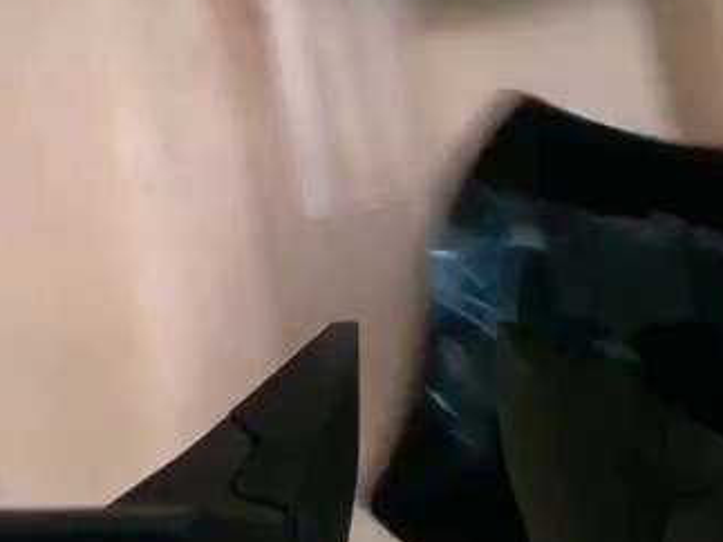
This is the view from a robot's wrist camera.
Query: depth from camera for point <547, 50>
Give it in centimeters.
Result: Around 16.4 cm.
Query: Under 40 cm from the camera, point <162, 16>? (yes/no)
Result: Yes.
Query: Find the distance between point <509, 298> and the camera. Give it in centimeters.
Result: Around 13.3 cm.
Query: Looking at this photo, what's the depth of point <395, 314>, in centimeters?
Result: Around 16.8 cm.
